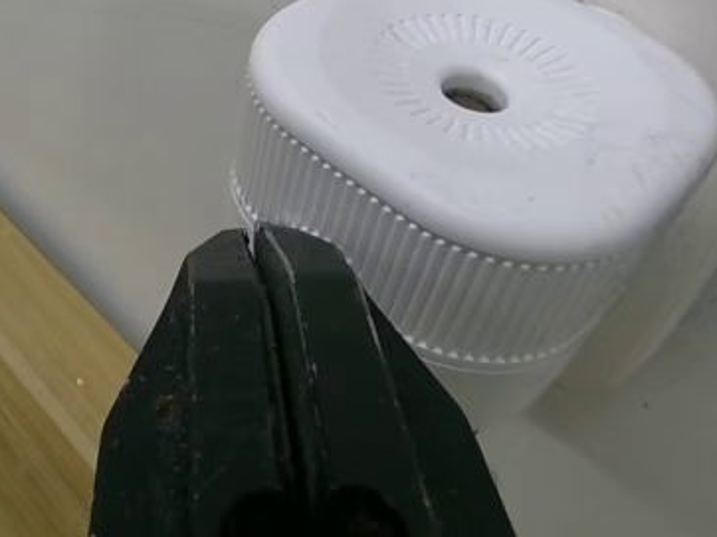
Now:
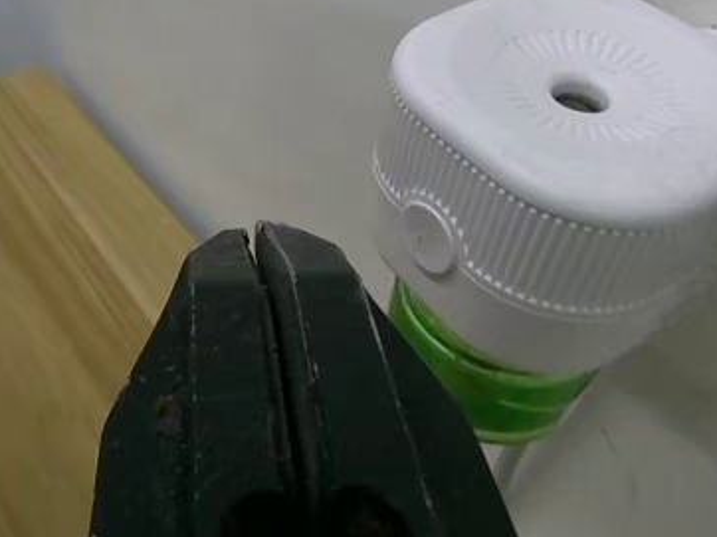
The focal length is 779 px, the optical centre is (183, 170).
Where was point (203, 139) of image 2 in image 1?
[41, 141]
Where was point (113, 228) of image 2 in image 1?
out of view
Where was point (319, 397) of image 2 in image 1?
on the gripper
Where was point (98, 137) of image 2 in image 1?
out of view
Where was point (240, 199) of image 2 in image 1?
[85, 203]
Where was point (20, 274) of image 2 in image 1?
out of view
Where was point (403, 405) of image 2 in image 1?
on the gripper
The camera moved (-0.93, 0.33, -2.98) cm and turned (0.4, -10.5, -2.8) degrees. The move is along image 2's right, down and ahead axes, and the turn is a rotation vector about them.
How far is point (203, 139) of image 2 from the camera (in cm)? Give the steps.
In image 1: (41, 141)
Lens distortion: small
Without the rotation = (41, 141) rotated by (-0.4, 10.5, 2.8) degrees = (187, 144)
Disparity in x = 187 - 203 = -16 px
Pixels from centre = 187 - 183 = 4 px
Depth = (focal length × move right - pixels from centre × move ahead) / disparity = (779 × (-0.93) - 4 × (-2.98)) / (-16) = (-724.47 - (-11.92)) / (-16) = -712.55 / (-16) = 44.5 cm
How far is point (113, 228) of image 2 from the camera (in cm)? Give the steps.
In image 1: out of view, so can't triangulate
Depth ≈ 47.3 cm
